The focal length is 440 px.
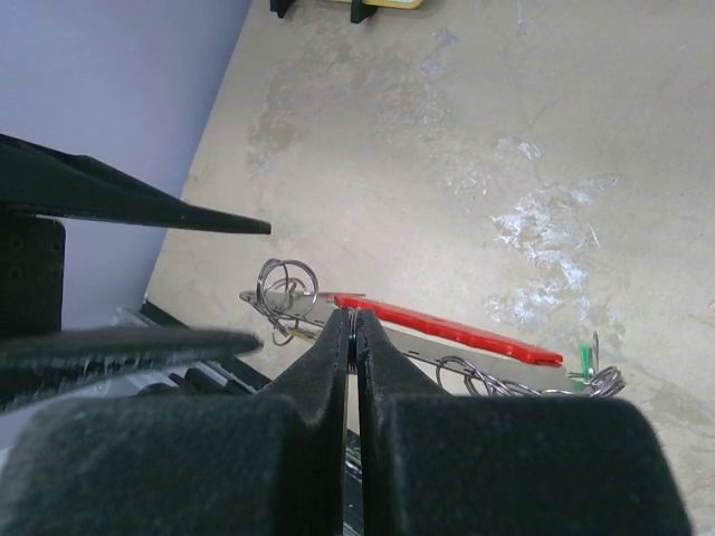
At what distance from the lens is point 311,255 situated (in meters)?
0.551

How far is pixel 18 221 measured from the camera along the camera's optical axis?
14.3 centimetres

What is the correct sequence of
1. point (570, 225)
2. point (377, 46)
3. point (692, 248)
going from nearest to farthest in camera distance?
point (692, 248) < point (570, 225) < point (377, 46)

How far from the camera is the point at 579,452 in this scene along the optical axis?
3.2 cm

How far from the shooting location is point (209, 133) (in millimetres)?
681

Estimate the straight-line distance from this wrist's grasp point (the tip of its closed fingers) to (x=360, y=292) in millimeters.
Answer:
360

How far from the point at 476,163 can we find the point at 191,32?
47.6cm

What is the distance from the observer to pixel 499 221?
1.456 ft

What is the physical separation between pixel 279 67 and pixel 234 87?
0.089 metres

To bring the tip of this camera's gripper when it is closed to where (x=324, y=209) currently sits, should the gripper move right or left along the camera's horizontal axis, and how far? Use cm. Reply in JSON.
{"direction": "left", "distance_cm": 4.9}

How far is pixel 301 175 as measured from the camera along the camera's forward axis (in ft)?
1.898

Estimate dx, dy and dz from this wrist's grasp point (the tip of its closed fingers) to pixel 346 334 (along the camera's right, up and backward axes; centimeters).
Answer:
(-0.4, 0.0, 3.2)

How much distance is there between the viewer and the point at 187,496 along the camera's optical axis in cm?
3.0

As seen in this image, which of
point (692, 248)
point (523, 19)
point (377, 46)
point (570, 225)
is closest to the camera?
point (692, 248)

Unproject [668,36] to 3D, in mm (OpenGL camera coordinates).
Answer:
(277, 217, -395)

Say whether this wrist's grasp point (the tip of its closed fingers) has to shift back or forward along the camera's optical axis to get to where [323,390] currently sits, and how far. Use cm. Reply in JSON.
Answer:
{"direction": "back", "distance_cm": 7.0}

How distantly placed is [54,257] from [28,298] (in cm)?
1.7

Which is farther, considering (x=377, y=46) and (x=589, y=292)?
(x=377, y=46)

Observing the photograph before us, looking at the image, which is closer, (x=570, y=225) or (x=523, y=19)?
(x=570, y=225)

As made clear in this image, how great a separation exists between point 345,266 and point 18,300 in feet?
1.286

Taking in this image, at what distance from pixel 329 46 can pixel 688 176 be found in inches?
17.79

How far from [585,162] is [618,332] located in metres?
0.161

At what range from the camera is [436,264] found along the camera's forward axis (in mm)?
469

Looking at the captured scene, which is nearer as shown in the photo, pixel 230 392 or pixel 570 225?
pixel 570 225

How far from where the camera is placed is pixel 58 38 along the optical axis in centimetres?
51.3

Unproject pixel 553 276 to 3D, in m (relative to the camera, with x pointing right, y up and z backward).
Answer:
(0.178, -0.002, -0.412)

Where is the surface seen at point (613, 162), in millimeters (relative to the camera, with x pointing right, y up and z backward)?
(230, 103, -402)
